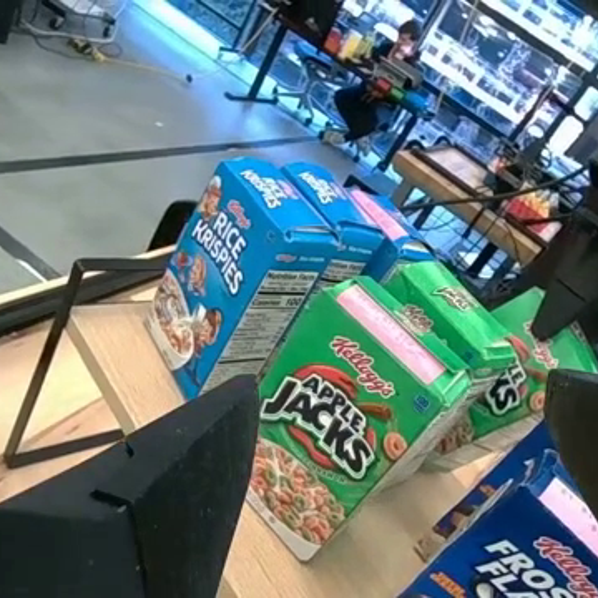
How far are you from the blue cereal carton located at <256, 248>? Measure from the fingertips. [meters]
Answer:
0.179 m.
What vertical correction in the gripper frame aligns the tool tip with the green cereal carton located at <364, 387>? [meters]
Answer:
Down: 0.060 m.
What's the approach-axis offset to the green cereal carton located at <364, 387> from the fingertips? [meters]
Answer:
0.114 m.
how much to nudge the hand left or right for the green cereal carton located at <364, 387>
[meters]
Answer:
Left: 0.005 m.
